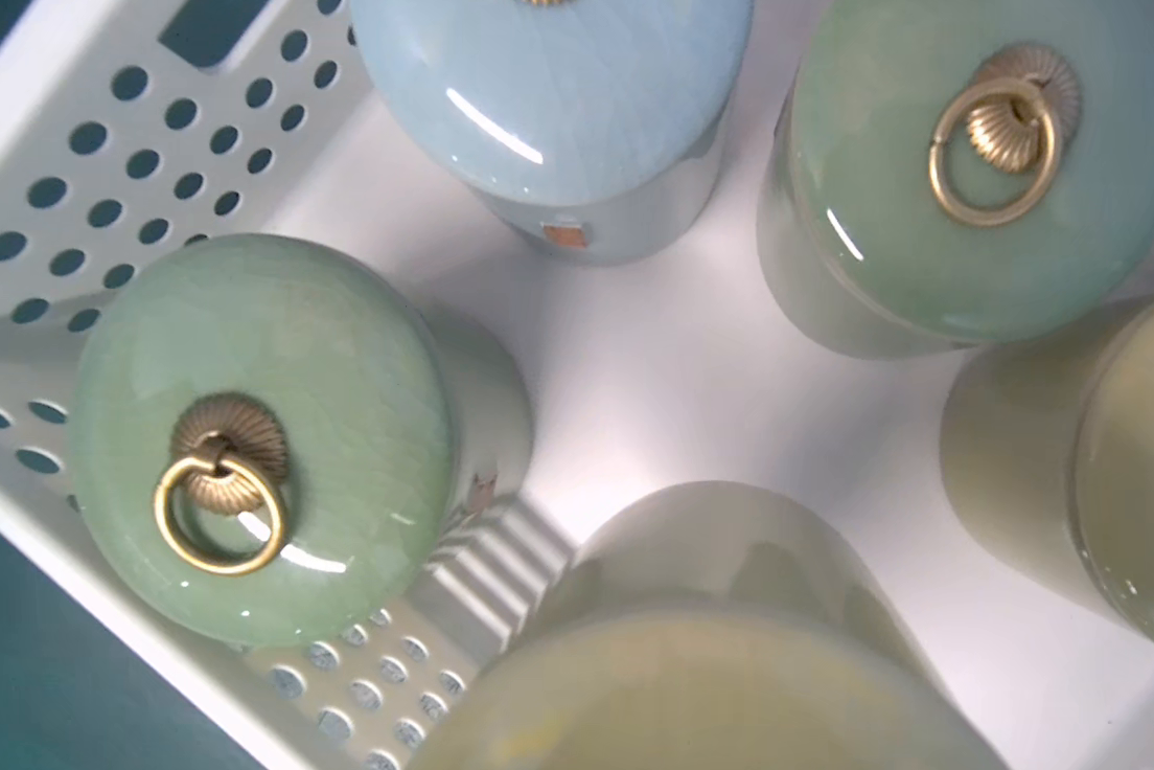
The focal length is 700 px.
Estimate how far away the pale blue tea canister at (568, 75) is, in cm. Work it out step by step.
Actual size ≈ 7.0 cm
Opposite edges: (370, 75), (735, 75)
Size in pixels = 735 − 370 = 365 px
Distance = focal length × actual size / size in pixels = 700 × 7.0 / 365 = 13.4 cm
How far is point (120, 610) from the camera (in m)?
0.146
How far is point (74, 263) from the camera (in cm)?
17.1
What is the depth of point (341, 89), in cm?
19.5
